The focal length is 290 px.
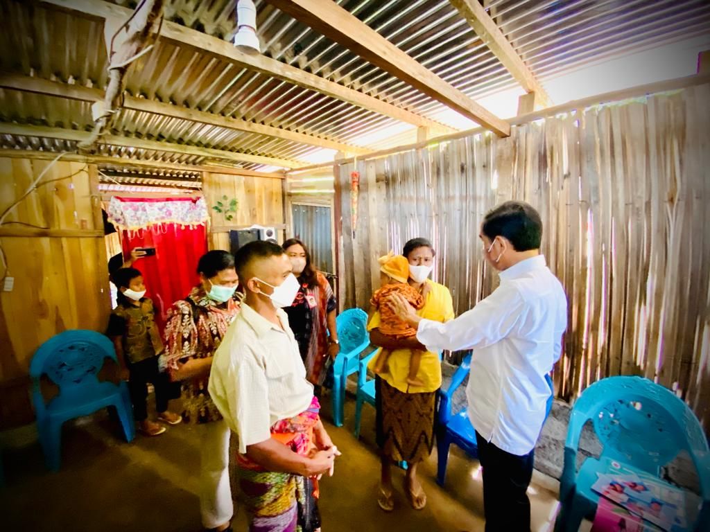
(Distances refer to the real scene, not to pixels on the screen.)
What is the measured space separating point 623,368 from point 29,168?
6.54m

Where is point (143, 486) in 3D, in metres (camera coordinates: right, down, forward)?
(-2.05, 2.14, 2.79)

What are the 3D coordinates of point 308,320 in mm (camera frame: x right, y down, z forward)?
(-554, 645, 3416)

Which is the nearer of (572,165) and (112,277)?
(572,165)

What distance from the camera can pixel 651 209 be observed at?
231 cm

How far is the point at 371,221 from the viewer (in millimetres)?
4445

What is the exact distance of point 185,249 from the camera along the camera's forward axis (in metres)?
4.70

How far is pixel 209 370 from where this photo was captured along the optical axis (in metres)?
2.12

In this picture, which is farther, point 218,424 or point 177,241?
point 177,241

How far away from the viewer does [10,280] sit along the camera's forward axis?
3297 mm

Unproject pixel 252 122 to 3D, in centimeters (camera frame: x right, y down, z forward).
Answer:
(-137, -193, 388)

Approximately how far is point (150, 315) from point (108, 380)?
1293 millimetres

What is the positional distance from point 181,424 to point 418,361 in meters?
3.30

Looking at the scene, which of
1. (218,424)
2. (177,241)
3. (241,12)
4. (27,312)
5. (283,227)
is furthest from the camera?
(283,227)

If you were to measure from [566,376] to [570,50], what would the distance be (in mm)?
2899

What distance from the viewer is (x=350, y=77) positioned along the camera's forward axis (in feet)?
9.29

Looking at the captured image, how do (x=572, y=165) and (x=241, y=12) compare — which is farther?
(x=572, y=165)

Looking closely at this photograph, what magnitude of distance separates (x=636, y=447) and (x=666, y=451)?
0.15 m

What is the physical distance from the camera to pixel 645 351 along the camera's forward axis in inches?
95.5

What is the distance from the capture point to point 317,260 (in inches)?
235

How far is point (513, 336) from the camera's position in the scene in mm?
1625

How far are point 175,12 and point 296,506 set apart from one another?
3259mm

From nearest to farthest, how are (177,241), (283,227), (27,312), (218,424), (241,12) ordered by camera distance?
(241,12) < (218,424) < (27,312) < (177,241) < (283,227)
